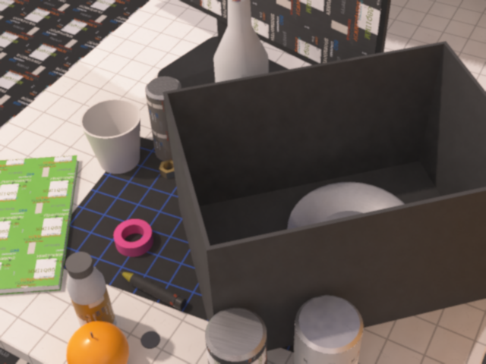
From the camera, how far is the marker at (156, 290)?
0.911 m.
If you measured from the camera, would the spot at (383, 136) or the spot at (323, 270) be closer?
The spot at (323, 270).
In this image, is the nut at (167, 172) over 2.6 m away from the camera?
No.
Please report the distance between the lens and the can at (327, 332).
0.751 m.
